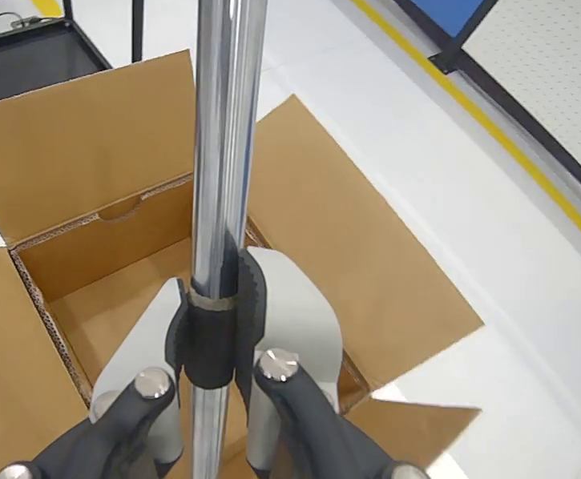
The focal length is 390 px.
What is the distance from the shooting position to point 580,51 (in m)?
1.853

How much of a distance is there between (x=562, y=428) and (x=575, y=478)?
16.4cm

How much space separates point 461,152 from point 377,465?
2094mm

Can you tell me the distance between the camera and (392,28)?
2.310 meters

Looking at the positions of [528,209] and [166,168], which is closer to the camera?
[166,168]

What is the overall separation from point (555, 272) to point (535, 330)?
0.336m

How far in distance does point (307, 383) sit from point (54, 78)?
109.1cm

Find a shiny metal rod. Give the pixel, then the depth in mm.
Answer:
[227,102], 96 mm

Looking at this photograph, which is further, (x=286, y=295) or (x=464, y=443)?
(x=464, y=443)

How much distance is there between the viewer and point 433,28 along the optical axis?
2239mm

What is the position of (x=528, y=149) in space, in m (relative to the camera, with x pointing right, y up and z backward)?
(1.216, 0.449, -2.176)

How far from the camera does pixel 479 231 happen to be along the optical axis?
5.739ft

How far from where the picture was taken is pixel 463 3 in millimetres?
2069

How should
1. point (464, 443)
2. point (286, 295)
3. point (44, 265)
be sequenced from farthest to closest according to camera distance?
point (464, 443)
point (44, 265)
point (286, 295)

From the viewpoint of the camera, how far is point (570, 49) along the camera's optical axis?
6.139ft

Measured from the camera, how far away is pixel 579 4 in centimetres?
177.0

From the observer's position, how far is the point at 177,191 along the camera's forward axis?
434 millimetres

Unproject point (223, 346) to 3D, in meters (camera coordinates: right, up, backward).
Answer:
(-0.022, -0.035, -0.119)
